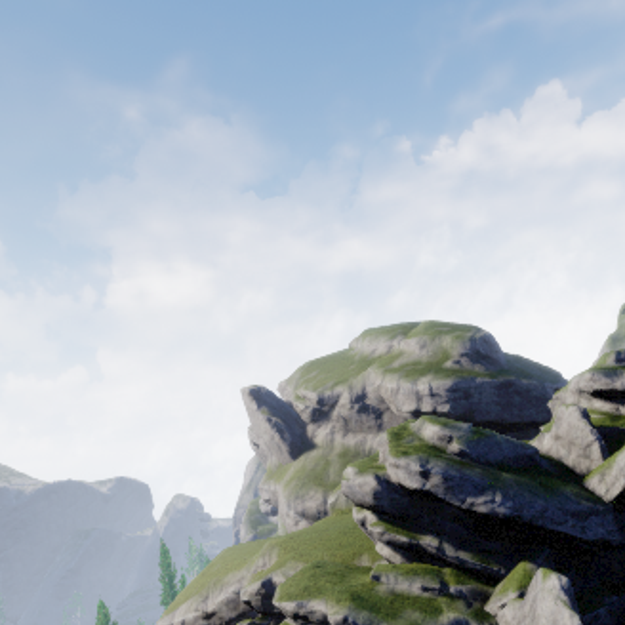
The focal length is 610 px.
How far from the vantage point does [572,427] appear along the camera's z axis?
41.7m

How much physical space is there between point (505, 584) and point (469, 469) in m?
7.25

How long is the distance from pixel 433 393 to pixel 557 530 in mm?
28424

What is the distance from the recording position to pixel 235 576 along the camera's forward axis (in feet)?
176

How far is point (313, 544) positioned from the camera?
50.6m

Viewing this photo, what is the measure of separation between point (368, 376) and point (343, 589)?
120ft

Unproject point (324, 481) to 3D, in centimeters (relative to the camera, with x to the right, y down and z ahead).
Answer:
(145, 1977, 6858)

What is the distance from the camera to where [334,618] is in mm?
36531

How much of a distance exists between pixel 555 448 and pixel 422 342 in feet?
104

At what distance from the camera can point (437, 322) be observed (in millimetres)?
77873

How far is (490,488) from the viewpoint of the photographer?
37.7 meters

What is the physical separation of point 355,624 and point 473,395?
1263 inches

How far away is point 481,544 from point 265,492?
43082mm

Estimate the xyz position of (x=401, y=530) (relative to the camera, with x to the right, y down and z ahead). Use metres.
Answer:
(6.26, 15.59, 41.65)

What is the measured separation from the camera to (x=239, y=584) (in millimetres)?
52311

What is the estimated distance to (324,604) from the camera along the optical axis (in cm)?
3814

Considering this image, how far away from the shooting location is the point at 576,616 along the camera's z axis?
2882cm

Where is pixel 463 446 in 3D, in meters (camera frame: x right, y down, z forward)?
(10.27, 9.32, 40.46)
